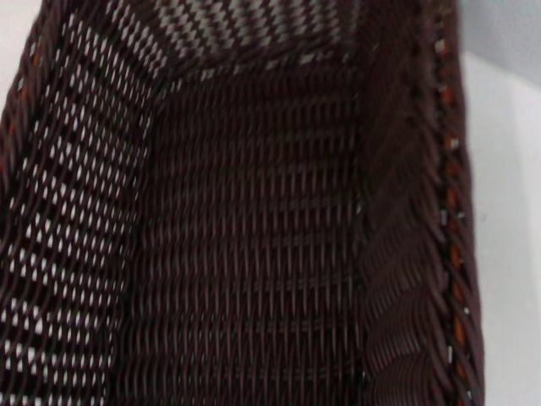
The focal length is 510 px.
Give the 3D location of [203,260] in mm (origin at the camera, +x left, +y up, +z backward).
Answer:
(45, -35, -318)

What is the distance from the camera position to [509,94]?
0.308m

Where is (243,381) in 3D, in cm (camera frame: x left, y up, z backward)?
(1.8, -9.9, -28.6)

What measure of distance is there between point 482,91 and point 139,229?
23.2cm

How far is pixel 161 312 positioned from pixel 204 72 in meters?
0.173

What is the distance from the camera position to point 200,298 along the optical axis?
310mm

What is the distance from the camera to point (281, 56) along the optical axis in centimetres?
35.7

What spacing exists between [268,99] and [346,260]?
12.7cm

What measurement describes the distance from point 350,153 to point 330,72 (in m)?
0.065

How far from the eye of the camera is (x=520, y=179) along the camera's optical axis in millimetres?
289

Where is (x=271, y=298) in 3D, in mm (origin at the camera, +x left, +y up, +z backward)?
(3, -55, -299)

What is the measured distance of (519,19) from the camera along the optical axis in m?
0.286

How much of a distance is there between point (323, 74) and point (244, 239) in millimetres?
127

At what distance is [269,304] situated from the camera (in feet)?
0.979

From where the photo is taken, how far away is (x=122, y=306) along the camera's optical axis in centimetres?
31.9

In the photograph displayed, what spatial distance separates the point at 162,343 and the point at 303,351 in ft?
0.280

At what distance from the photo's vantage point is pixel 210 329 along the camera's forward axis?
301 millimetres

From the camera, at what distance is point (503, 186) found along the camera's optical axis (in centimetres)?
29.0
